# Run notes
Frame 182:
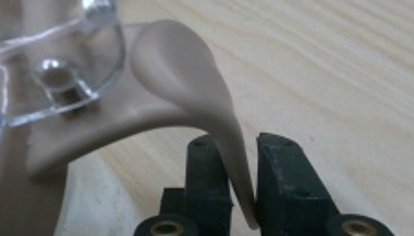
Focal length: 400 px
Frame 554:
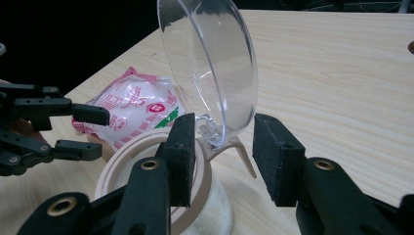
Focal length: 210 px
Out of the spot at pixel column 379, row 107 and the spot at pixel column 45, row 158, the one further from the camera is the spot at pixel column 379, row 107.
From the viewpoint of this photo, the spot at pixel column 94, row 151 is 20.9 centimeters away.
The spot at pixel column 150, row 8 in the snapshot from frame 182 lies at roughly 19.4 centimeters from the camera.
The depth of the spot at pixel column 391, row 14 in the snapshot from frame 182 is 17.5 centimeters.
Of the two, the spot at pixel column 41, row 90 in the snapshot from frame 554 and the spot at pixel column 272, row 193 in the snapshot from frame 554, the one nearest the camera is the spot at pixel column 272, row 193 in the snapshot from frame 554.
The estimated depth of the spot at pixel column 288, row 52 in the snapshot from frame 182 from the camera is 17.0 centimeters.
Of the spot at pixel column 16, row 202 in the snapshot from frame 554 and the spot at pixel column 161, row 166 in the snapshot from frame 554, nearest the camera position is the spot at pixel column 161, row 166 in the snapshot from frame 554.
